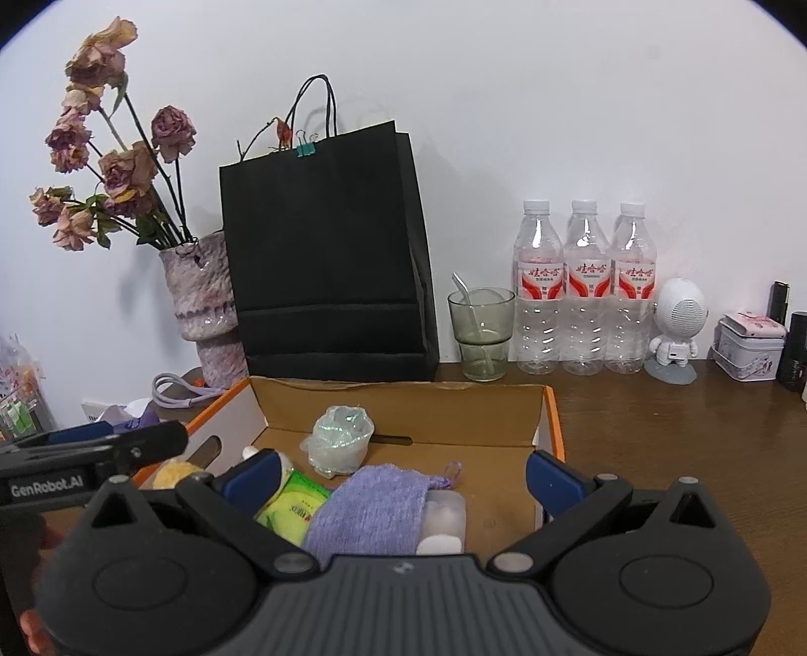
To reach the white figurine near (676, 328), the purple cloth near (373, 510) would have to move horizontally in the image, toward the right.
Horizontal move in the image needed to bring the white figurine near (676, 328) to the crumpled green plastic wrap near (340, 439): left.
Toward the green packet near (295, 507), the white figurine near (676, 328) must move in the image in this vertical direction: down.
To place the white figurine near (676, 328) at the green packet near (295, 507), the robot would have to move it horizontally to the left in the image.
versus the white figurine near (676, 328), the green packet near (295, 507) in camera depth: closer
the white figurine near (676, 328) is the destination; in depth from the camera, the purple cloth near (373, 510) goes farther
